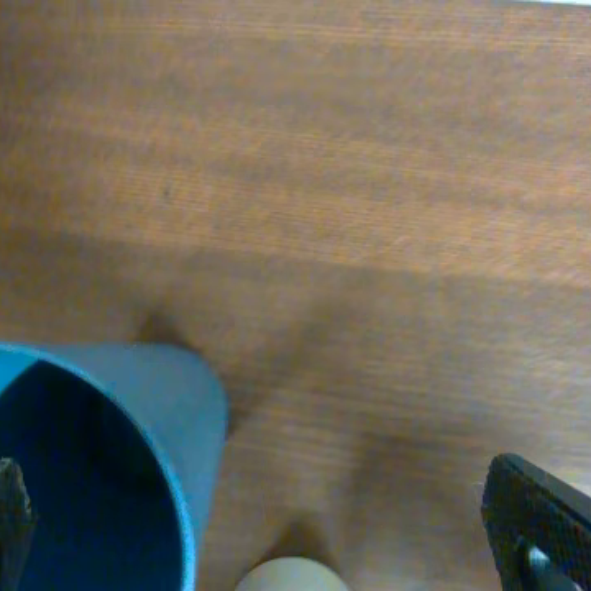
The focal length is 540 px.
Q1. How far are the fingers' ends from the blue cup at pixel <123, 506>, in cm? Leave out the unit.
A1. 17.5

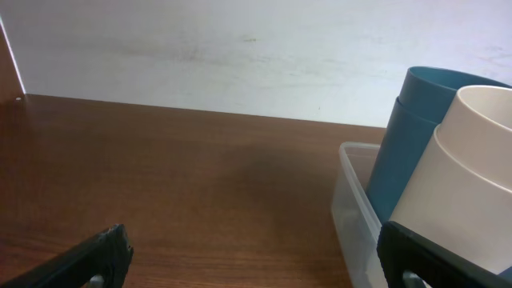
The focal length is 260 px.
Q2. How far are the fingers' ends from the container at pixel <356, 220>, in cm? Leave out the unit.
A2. 20.3

